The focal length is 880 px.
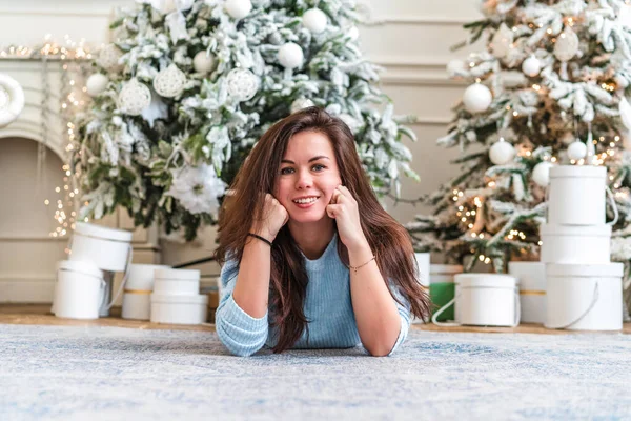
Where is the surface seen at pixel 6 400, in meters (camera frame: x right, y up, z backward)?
(-0.41, -0.25, -1.16)

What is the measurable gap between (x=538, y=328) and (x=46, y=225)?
86.4 inches

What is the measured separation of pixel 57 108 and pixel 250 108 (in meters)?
1.02

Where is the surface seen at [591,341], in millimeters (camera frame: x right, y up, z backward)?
(753, -357, -2408)

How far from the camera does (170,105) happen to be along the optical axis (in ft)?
10.0

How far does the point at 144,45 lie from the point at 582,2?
1.59 meters

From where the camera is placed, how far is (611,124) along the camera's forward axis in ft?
10.7

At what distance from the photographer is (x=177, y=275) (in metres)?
2.95

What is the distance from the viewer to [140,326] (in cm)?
273

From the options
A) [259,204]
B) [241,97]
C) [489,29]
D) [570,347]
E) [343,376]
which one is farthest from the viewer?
[489,29]

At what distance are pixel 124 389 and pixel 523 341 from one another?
53.8 inches

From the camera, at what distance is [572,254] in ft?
9.40

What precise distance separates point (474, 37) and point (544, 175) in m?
0.73

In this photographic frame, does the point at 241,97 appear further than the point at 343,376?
Yes

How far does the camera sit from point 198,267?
151 inches

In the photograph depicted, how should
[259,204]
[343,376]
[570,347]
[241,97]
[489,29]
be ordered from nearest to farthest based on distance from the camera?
[343,376], [259,204], [570,347], [241,97], [489,29]

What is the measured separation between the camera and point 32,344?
1993 mm

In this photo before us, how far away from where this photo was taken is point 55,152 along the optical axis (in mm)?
3717

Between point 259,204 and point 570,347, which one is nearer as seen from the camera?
point 259,204

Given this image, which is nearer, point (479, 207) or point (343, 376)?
point (343, 376)

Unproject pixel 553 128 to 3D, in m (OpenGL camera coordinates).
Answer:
(0.90, 0.31, -3.33)

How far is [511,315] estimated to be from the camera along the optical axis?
2.93 meters

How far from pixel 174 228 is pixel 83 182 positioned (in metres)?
0.38
